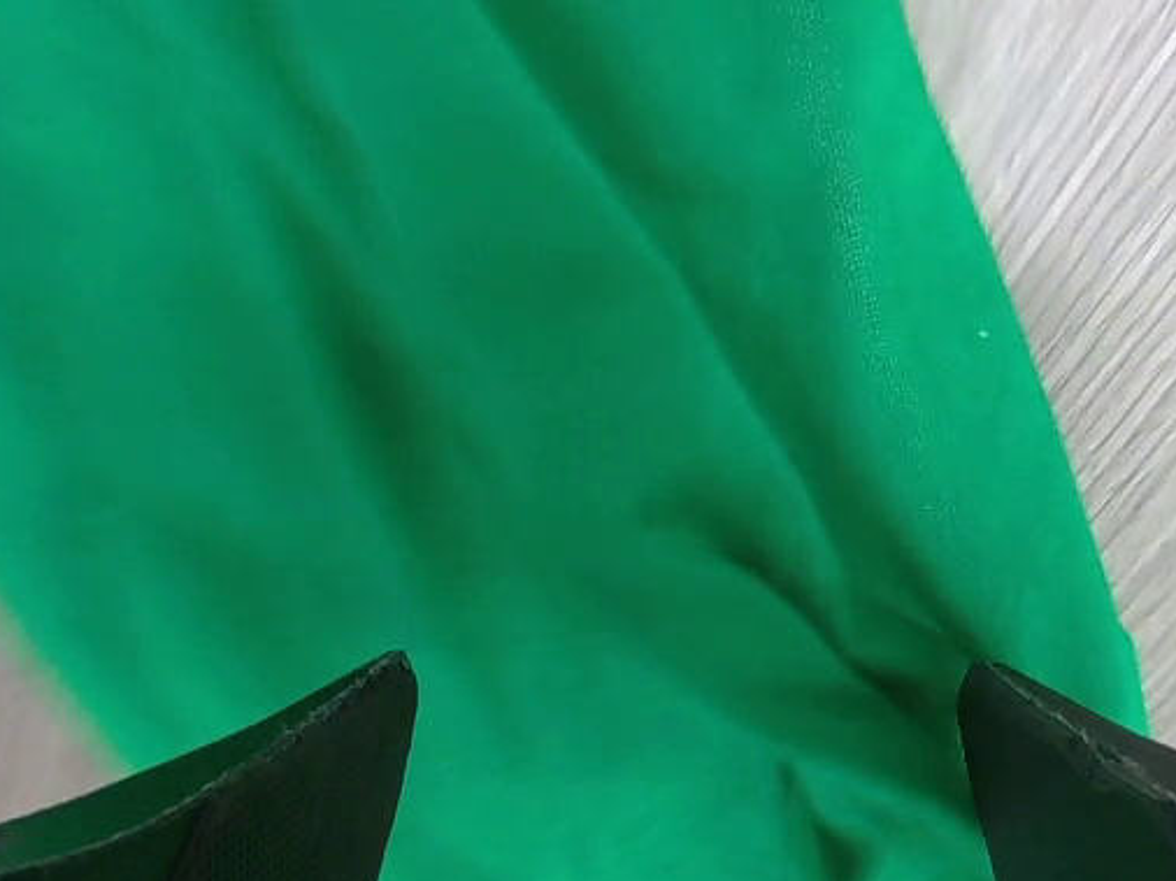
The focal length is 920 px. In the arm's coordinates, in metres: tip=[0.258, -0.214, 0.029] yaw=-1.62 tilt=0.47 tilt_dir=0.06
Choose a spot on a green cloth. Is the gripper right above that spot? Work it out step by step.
Green cloth: at (621, 419)
Where the gripper would land: (698, 643)
Error right in the picture ≈ -0.013 m
Error up in the picture ≈ 0.039 m
Picture right, in the arm's axes = (cos(yaw), sin(yaw)) = (cos(-1.62), sin(-1.62)) = (-0.049, -0.999)
Picture up, in the arm's axes = (-sin(yaw), cos(yaw)) = (0.999, -0.049)
Move = error right · picture right + error up · picture up = -0.013 · (-0.049, -0.999) + 0.039 · (0.999, -0.049) = (0.040, 0.011) m
New position = tip + move = (0.258, -0.214) + (0.040, 0.011) = (0.298, -0.203) m
Distance to move = √(0.040² + 0.011²) = 0.041 m
Lined up (within 0.02 m)? 0.041 ≥ 0.02, so no
